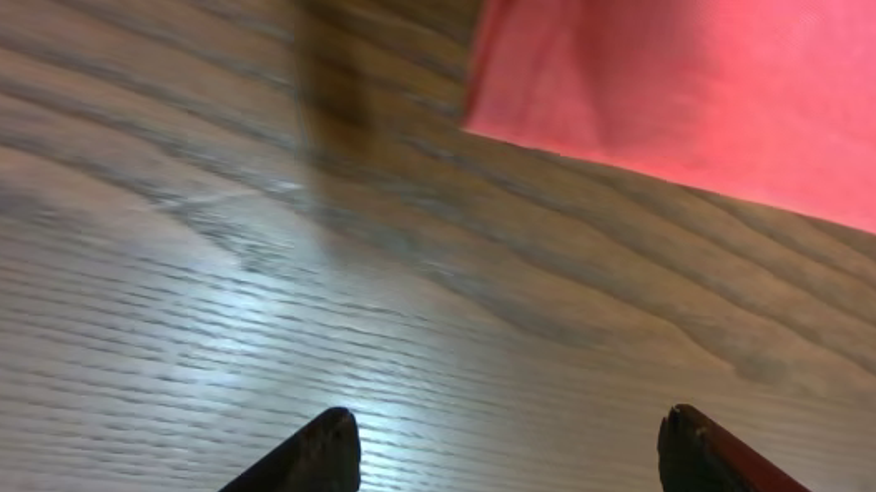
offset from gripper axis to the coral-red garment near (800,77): 8.7 centimeters to the right, then 4.6 centimeters up.
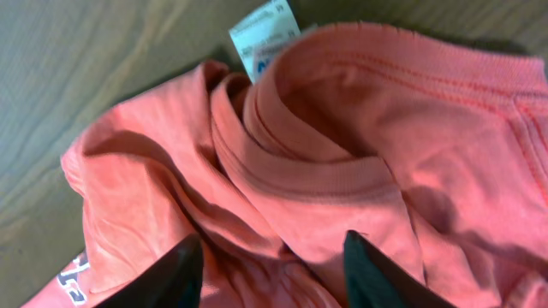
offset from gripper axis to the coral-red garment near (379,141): 5.3 centimeters to the right, then 1.9 centimeters up.
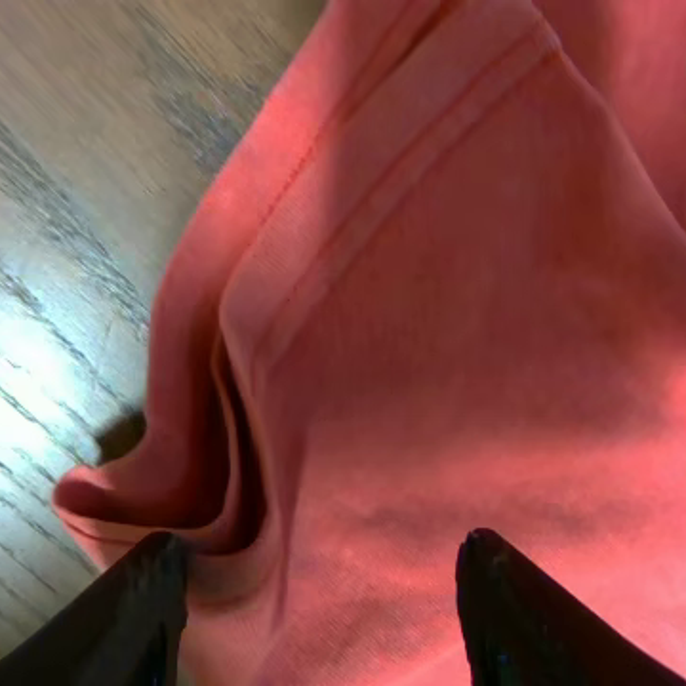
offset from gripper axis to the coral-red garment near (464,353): 3.1 centimeters to the right, then 1.2 centimeters up.
